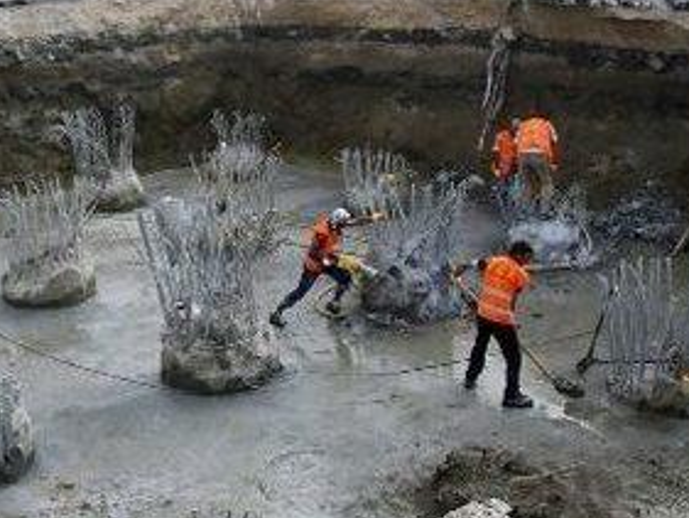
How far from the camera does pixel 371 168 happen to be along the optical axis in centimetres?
1220

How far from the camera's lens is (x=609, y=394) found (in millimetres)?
8726

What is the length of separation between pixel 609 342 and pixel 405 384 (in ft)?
5.17

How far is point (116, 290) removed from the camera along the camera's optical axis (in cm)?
1073

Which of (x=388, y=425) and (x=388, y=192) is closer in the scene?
(x=388, y=425)

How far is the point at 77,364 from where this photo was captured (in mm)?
9139

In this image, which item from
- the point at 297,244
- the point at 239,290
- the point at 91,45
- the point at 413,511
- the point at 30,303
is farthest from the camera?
the point at 91,45

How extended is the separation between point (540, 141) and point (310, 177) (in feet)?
12.8

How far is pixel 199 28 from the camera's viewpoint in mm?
16136

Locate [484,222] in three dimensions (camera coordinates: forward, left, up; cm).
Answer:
(1282, -145, 40)

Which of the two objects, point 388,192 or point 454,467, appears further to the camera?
point 388,192

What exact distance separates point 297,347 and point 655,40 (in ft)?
19.6

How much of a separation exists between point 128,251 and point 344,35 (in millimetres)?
5422

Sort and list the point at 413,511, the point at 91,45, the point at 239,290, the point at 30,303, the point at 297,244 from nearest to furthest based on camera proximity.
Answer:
the point at 413,511 < the point at 239,290 < the point at 30,303 < the point at 297,244 < the point at 91,45

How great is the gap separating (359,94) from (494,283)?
25.4ft

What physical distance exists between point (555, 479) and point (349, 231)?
5.26 metres

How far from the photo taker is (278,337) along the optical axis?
966cm

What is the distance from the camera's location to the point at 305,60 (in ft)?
52.7

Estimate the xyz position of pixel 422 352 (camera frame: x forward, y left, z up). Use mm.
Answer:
(9461, -596, -721)

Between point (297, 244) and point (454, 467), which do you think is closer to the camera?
point (454, 467)

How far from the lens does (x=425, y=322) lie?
995cm

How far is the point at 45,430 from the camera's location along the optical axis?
8051 millimetres

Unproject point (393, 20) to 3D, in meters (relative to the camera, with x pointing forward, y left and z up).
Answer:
(15.42, -0.63, 3.09)
